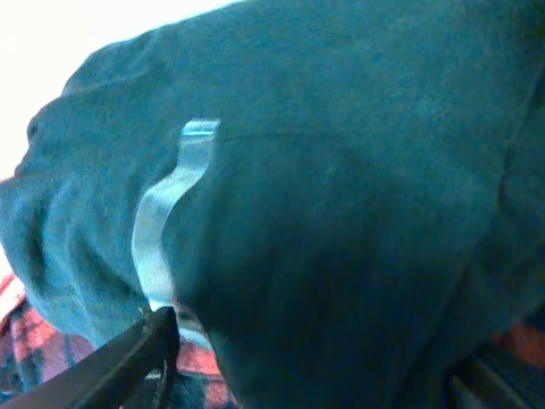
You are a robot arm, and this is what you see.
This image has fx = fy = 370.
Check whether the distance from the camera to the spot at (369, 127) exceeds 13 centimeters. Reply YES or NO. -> NO
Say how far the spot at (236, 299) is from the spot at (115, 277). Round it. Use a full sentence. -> The distance from the spot at (236, 299) to the spot at (115, 277) is 4 centimeters.
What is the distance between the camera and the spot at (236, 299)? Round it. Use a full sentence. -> From where the picture was taken, the spot at (236, 299) is about 8 centimeters away.
